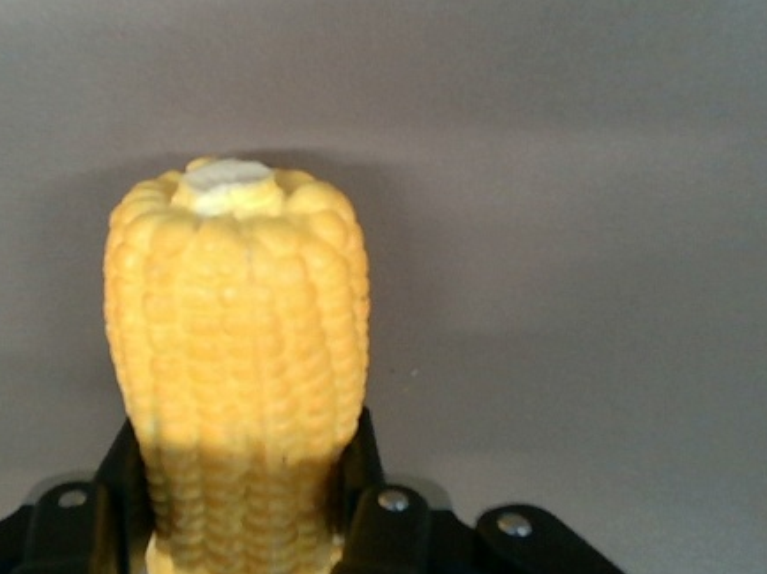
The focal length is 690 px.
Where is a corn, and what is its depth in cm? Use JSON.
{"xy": [234, 265], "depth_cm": 11.5}
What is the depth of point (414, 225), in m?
0.159
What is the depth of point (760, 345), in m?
0.168
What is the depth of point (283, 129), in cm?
15.3
